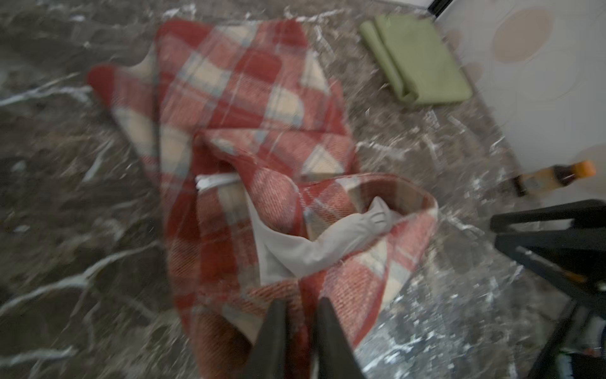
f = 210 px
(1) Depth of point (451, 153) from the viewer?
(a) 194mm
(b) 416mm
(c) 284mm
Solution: b
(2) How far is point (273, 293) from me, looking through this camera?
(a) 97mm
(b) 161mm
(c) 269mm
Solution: a
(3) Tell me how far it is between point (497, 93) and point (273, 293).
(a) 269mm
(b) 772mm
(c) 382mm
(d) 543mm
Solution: b
